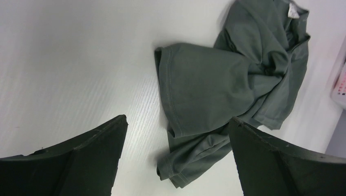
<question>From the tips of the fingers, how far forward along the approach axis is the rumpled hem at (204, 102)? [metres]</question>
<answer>0.116 metres</answer>
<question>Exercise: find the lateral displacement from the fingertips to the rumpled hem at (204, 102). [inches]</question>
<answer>2.0 inches right</answer>
